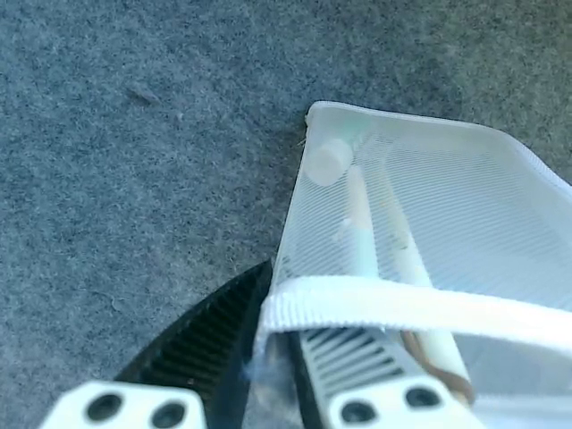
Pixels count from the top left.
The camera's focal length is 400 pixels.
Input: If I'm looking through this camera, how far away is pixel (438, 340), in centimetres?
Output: 11.5
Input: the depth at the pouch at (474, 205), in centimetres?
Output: 27.6
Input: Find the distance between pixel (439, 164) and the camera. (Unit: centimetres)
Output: 27.7
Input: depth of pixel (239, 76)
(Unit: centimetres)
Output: 27.2
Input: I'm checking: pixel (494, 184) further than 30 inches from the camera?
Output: no
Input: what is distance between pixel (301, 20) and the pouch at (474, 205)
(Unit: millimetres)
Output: 172
